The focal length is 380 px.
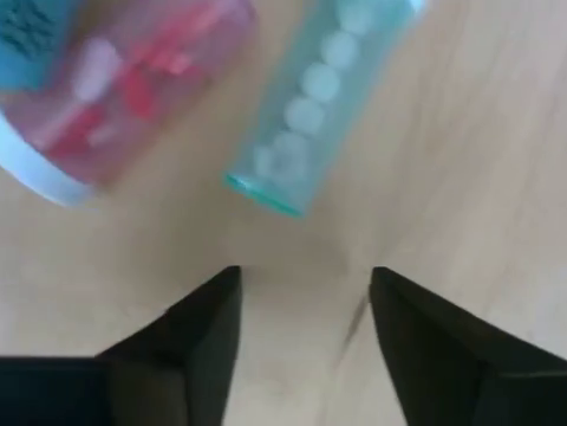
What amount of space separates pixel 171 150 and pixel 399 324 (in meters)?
0.07

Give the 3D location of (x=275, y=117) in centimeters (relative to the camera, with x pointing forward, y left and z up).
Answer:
(10.7, 0.2, 2.6)

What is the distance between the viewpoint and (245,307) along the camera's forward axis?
115 millimetres

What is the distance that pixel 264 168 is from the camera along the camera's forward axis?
10.8 centimetres

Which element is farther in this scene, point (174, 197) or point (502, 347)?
point (174, 197)

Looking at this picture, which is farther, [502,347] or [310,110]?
[310,110]

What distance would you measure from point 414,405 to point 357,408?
0.177 feet

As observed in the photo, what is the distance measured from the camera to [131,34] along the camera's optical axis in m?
0.09

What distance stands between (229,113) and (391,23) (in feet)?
0.18

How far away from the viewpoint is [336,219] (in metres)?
0.12

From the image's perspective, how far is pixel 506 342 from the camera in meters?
0.07

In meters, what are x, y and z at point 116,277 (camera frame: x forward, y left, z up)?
(0.105, 0.047, -0.018)

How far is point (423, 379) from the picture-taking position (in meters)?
0.08

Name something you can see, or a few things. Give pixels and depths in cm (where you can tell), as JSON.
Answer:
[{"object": "white cap", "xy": [31, 159]}, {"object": "pale green tube", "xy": [318, 95], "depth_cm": 10.8}]

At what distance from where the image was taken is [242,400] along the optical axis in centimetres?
11.8

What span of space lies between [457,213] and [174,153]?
94 mm

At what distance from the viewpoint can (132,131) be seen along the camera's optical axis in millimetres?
97

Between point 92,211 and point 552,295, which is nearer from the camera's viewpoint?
point 92,211
